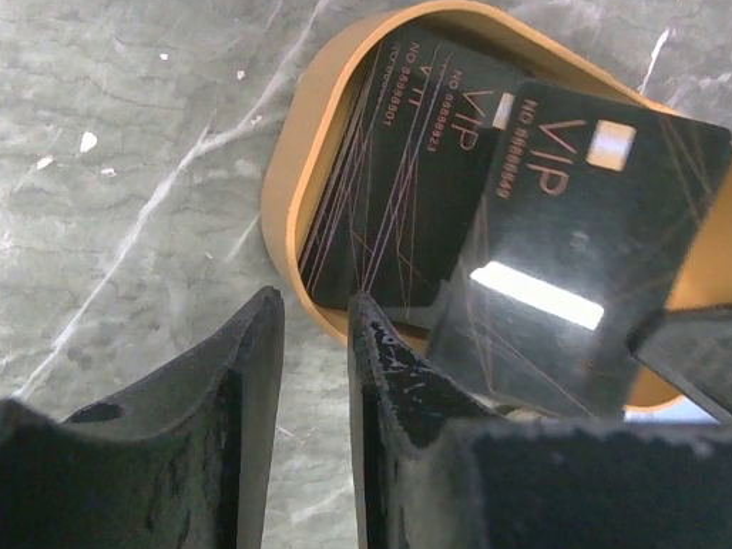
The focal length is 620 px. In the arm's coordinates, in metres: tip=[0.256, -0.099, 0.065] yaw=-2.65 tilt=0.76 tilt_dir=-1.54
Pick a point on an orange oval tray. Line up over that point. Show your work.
Orange oval tray: at (286, 201)
Going straight down, the gripper lands at: (267, 255)
Gap right in the image ≈ 0.000 m
Gap up in the image ≈ 0.021 m
Image right, in the arm's axes = (cos(yaw), sin(yaw)) = (cos(-2.65), sin(-2.65)) = (-0.882, -0.472)
Image up, in the arm's axes = (-sin(yaw), cos(yaw)) = (0.472, -0.882)
Move = gap right × image right + gap up × image up = 0.000 × (-0.882, -0.472) + 0.021 × (0.472, -0.882) = (0.010, -0.019) m
Target = tip + move = (0.256, -0.099) + (0.010, -0.019) = (0.266, -0.118) m
Distance to move = √(0.010² + (-0.019)²) = 0.021 m
Lined up to begin with (within 0.02 m)? 0.021 ≥ 0.02, so no
